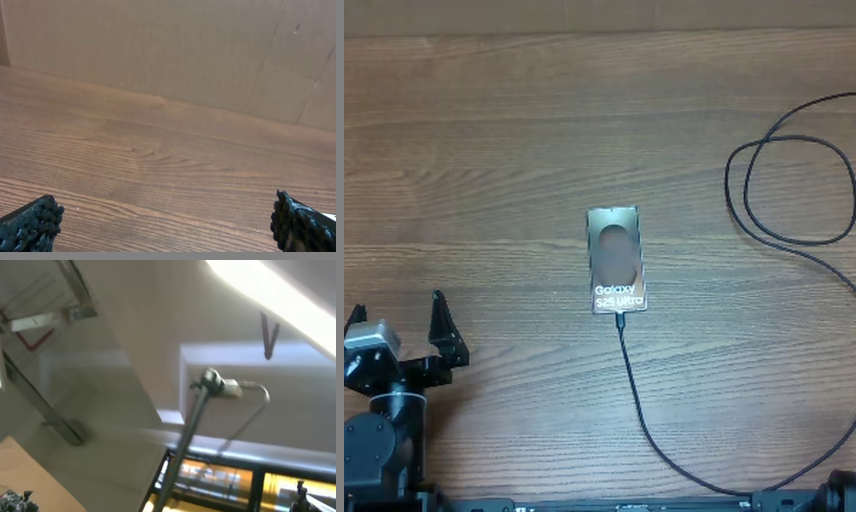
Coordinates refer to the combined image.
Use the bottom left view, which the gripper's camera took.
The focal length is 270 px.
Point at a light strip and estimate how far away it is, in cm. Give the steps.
Position in the image: (313, 330)
Edges: (302, 334), (321, 307)
Size in the image = √((321 − 302)² + (334 − 307)²) = 33 px
Actual size ≈ 15.1 cm
Depth = focal length × actual size / size in the image = 270 × 15.1 / 33 = 123.5 cm
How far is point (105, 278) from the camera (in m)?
1.939
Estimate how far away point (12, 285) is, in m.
3.319
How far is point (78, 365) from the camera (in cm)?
407.0
